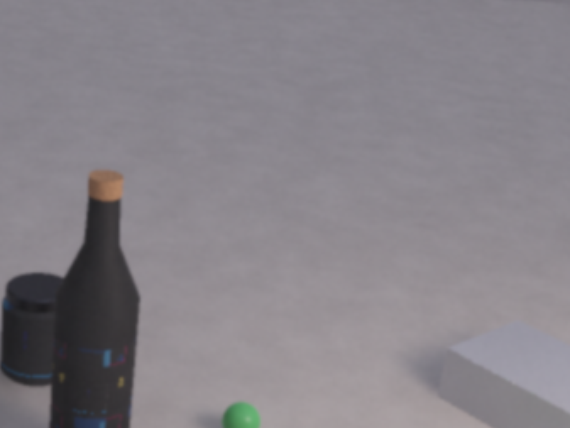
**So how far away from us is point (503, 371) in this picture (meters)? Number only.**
1.23

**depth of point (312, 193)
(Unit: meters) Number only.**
1.88

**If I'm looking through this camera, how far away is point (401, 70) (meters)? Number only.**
2.78

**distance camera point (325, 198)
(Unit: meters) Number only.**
1.86

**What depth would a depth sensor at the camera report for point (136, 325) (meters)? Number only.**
1.01

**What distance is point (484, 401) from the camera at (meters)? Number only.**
1.25

